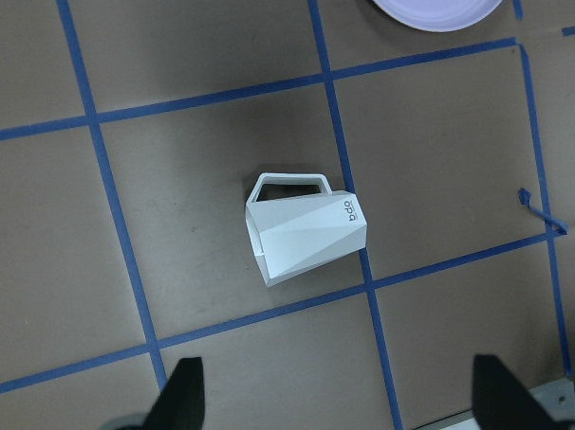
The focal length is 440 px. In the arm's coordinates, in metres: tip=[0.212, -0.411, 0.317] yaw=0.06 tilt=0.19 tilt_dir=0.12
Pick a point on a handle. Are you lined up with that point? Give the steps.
Handle: at (268, 178)
Spot straight below the gripper: (270, 243)
Gap right in the picture ≈ 0.005 m
Gap up in the picture ≈ 0.057 m
Picture right, in the arm's axes = (cos(yaw), sin(yaw)) = (cos(0.06), sin(0.06)) = (0.998, 0.060)
Picture up, in the arm's axes = (-sin(yaw), cos(yaw)) = (-0.060, 0.998)
Move = gap right * picture right + gap up * picture up = 0.005 * (0.998, 0.060) + 0.057 * (-0.060, 0.998) = (0.002, 0.057) m
Goal = tip + move = (0.212, -0.411) + (0.002, 0.057) = (0.214, -0.354) m
Distance to move = sqrt(0.002^2 + 0.057^2) = 0.057 m
Lined up (within 0.02 m)? 0.057 >= 0.02, so no
